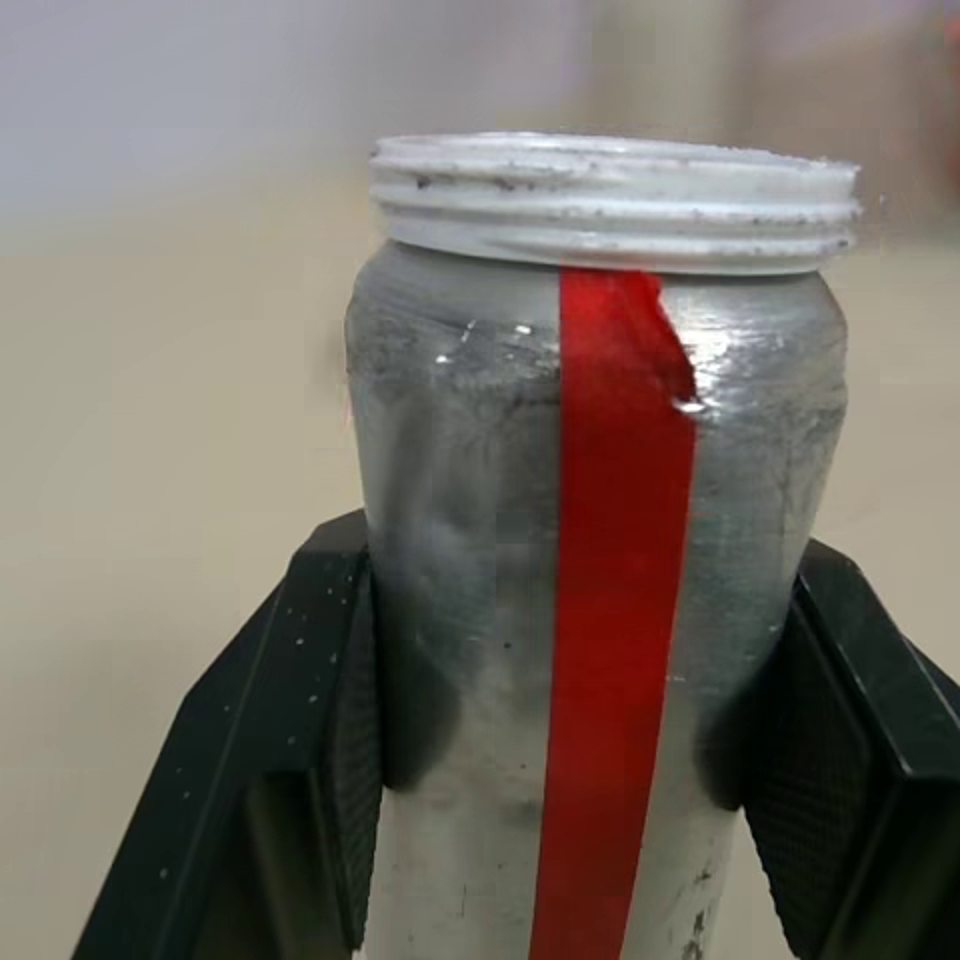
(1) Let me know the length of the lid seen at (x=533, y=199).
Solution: 3.9 cm
